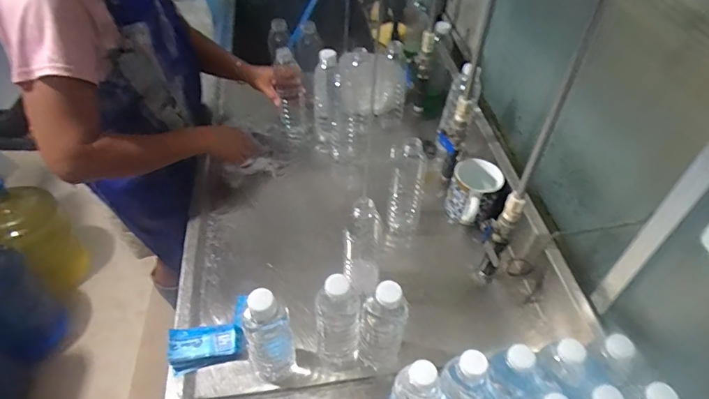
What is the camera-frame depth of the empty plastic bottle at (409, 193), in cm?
85.2
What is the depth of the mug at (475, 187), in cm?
88.8
